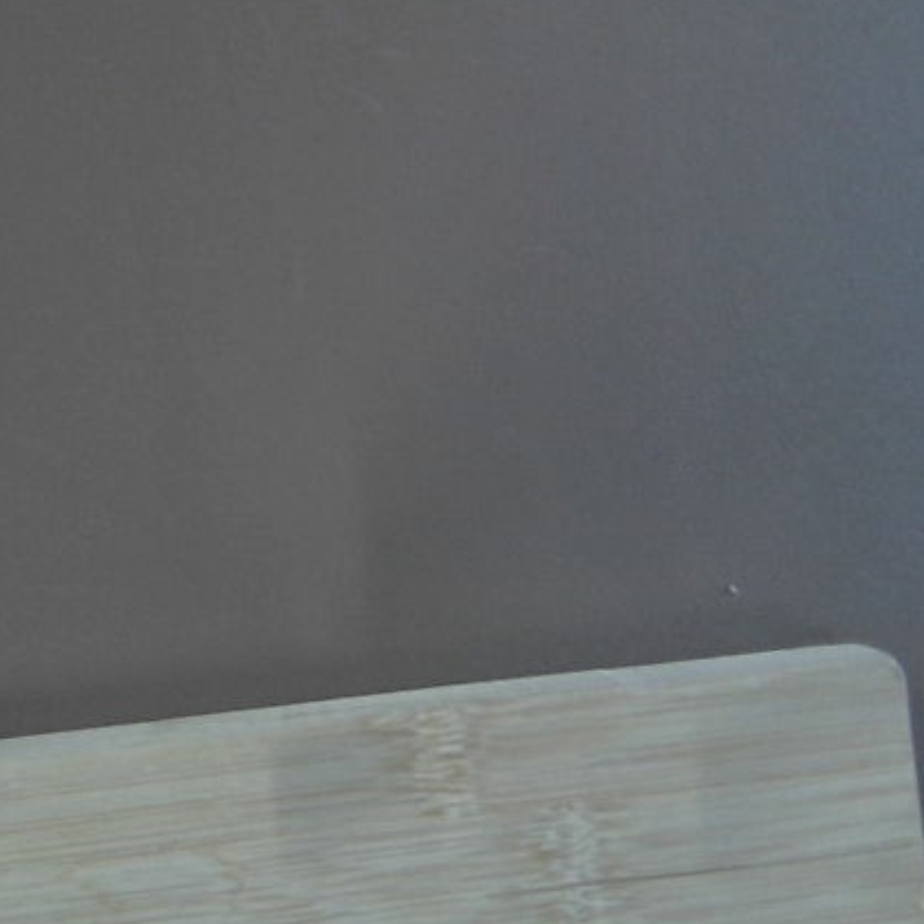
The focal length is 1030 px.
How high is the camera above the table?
20.1 cm
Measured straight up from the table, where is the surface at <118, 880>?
1.7 cm
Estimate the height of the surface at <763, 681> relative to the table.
1.5 cm
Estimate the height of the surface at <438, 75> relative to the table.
0.0 cm
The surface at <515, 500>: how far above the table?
0.0 cm
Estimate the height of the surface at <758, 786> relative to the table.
1.6 cm
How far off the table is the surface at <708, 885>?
1.6 cm
